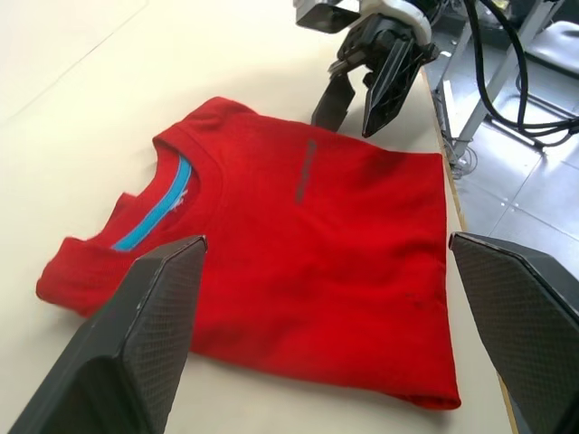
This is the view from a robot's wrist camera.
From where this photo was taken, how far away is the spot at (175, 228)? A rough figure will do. ~23 centimetres
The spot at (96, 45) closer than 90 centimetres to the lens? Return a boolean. true
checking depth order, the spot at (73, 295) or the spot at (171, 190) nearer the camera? the spot at (73, 295)
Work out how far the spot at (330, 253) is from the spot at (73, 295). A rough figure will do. ~15 centimetres
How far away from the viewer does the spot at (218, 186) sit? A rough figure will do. ~26 centimetres
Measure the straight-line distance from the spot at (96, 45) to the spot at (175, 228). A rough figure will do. ~32 centimetres
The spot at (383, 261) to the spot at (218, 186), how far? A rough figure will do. ~13 centimetres
